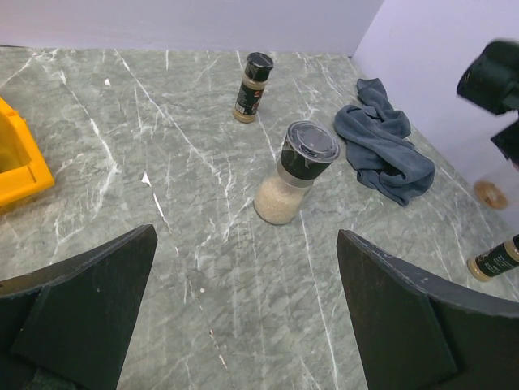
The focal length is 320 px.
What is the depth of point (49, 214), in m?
0.340
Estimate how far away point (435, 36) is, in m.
0.666
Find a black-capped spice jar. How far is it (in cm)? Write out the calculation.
Location: (252, 84)
Edge pixels: (240, 121), (263, 53)
Size in pixels = sqrt((263 - 240)^2 + (121 - 53)^2) = 72 px
Physical size: about 11.1 cm
Depth = focal length * physical size / size in pixels = 320 * 11.1 / 72 = 49.3 cm
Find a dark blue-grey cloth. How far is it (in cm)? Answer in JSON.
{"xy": [384, 155], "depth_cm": 51.1}
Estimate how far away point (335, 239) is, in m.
0.444
